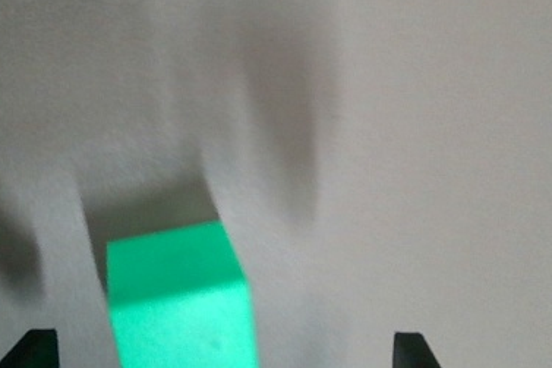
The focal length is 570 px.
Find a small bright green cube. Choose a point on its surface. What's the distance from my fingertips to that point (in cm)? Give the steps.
Where the fingertips would meet: at (228, 367), depth ≈ 16.4 cm
Small bright green cube: at (176, 282), depth ≈ 13.9 cm
Ahead = object depth − fingertip depth = 13.9 − 16.4 = -2.5 cm
Right of the fingertips ≈ -1.1 cm
Down from the fingertips ≈ -3.1 cm
Straight-line distance = √(ahead² + right² + down²) = √((-2.5)² + (-1.1)² + (-3.1)²) = 4.1 cm
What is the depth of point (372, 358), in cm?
21.4
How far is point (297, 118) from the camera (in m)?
0.170
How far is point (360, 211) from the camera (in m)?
0.189
